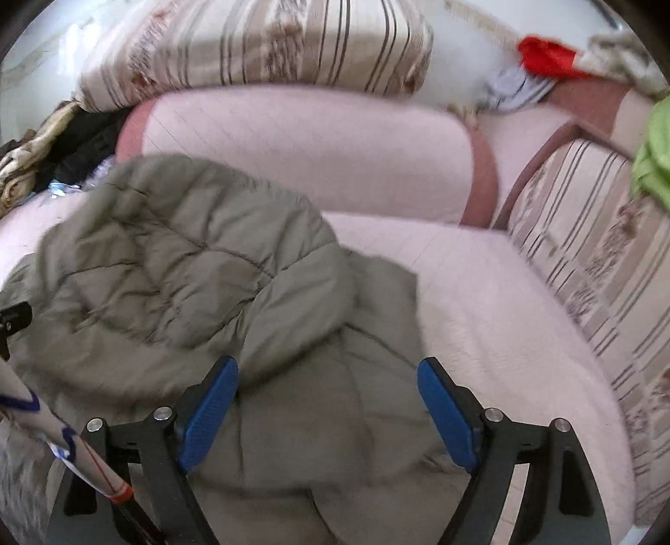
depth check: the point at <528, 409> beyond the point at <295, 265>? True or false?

True.

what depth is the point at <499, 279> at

Roughly 38.3 cm.

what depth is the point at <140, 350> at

It's roughly 11.8 cm from the lens.

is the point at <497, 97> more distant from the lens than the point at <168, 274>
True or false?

True.

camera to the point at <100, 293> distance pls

I'd estimate 12.9 cm.

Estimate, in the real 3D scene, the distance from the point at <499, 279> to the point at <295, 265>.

36.7 cm or so.

